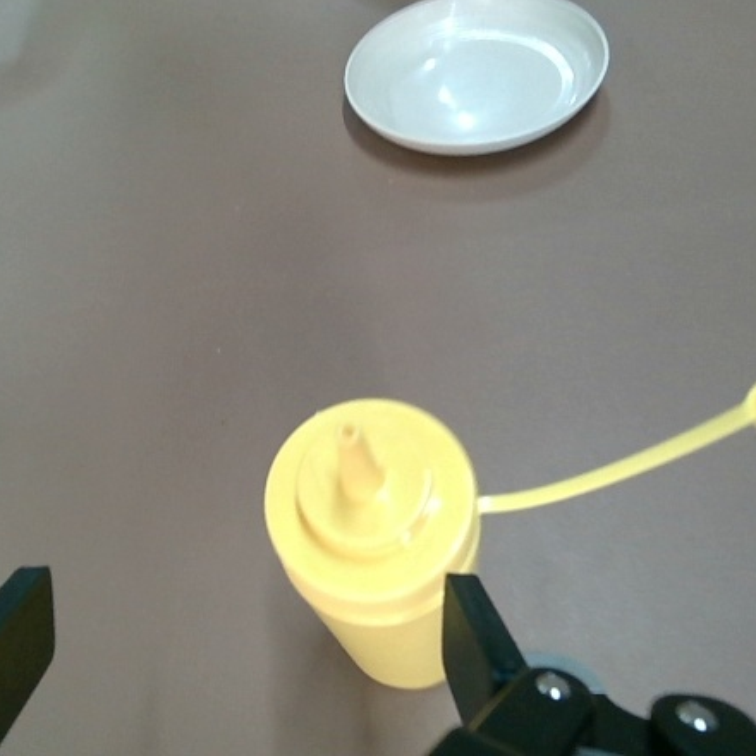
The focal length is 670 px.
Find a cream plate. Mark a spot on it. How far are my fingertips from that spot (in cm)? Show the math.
Where the fingertips would meet: pixel (254, 588), depth ~ 16.4 cm
Cream plate: pixel (478, 71), depth ~ 53.6 cm
Ahead = object depth - fingertip depth = 53.6 - 16.4 = 37.2 cm
Right of the fingertips ~ 15.7 cm
Down from the fingertips ~ -28.3 cm
Distance = sqrt(ahead**2 + right**2 + down**2) = sqrt(37.2**2 + 15.7**2 + (-28.3)**2) = 49.3 cm
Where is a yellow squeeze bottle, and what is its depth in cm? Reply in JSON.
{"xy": [373, 531], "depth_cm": 17.2}
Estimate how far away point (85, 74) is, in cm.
67.5
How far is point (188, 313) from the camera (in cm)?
46.2
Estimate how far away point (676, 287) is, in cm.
39.1
